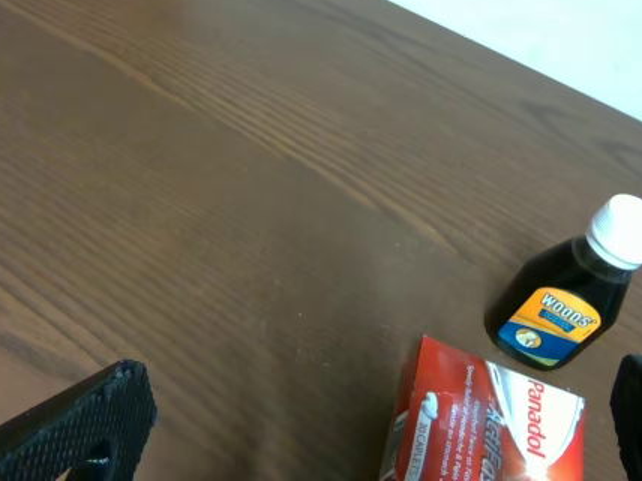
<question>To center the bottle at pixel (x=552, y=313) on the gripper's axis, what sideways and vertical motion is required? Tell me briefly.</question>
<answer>Shift 9.3 centimetres right and 8.5 centimetres down.</answer>
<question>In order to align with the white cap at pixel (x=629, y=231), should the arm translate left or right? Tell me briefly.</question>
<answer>Right!</answer>
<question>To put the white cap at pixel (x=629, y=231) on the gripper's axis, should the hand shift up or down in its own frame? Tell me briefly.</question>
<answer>Go down.</answer>
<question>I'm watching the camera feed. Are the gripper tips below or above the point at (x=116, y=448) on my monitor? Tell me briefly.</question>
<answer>In the picture, the gripper tips are above the point at (x=116, y=448).</answer>
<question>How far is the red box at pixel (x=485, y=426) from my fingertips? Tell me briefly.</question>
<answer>Close to 14.2 centimetres.</answer>
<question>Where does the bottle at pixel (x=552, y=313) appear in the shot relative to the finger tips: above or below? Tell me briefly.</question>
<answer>In the shot, the bottle at pixel (x=552, y=313) is above the finger tips.</answer>
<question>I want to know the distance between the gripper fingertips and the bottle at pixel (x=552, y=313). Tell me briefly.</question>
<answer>It's 18.2 centimetres.</answer>
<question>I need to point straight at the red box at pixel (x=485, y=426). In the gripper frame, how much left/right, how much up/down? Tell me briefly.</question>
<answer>It's 5.0 centimetres right and 10.6 centimetres down.</answer>
